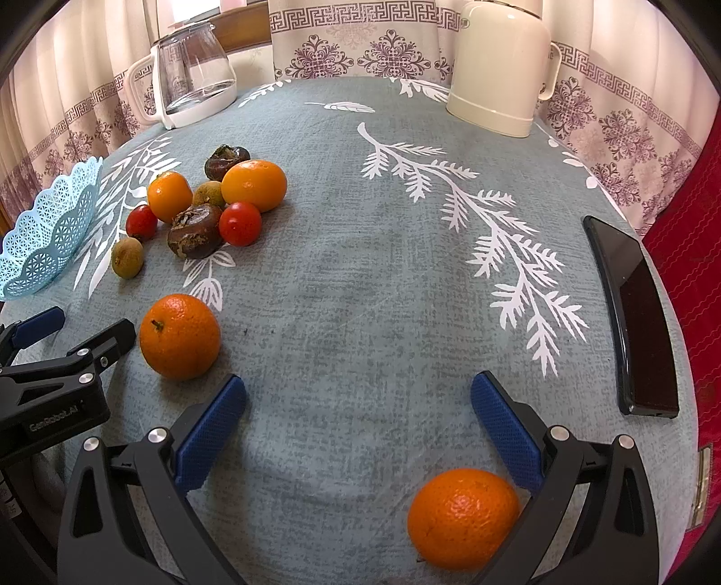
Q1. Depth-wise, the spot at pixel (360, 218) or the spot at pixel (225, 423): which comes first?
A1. The spot at pixel (225, 423).

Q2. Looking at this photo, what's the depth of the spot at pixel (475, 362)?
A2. 11.2 cm.

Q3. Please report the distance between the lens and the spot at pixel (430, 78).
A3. 40.5 cm.

